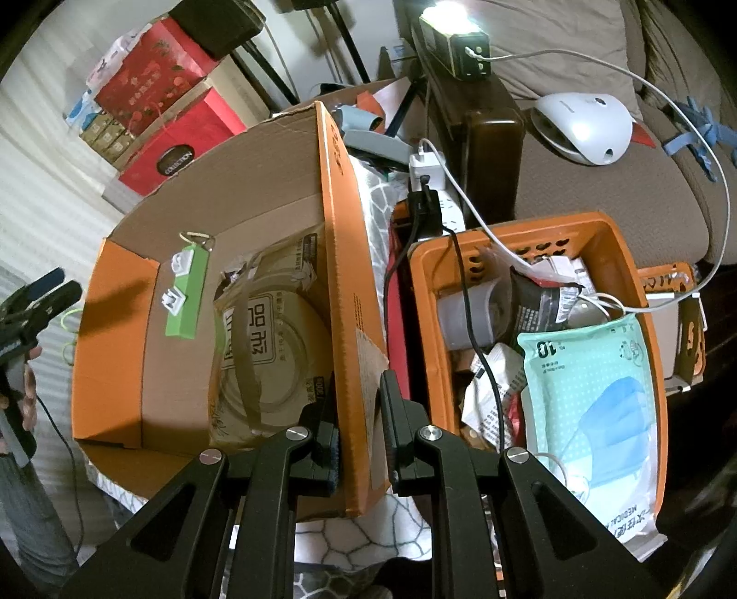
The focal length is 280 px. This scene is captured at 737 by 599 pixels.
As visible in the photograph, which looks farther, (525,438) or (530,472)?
(525,438)

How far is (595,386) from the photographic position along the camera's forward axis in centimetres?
17.0

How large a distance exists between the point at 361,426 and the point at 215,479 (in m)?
0.05

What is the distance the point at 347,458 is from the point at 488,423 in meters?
0.18

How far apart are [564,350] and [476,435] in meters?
0.10

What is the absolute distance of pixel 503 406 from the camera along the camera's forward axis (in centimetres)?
21.5

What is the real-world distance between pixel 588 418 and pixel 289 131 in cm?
32.3

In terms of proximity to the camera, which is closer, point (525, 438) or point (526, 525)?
point (526, 525)

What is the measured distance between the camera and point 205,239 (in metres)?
0.28

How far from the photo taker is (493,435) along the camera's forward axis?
0.687 feet

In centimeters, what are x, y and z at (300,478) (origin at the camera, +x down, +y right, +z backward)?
(4.5, -1.8, -6.4)

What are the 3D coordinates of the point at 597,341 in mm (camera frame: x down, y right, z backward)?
(25, 194, -180)

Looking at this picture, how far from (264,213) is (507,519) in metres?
0.29

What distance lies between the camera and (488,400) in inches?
8.74

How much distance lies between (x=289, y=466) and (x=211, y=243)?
285 mm

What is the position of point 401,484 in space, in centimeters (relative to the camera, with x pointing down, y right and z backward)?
(4.8, 0.9, -6.8)

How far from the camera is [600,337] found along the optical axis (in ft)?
0.59

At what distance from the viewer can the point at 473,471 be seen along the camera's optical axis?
5.9cm

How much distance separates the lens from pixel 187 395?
0.23m

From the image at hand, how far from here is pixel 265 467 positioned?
0.06 m
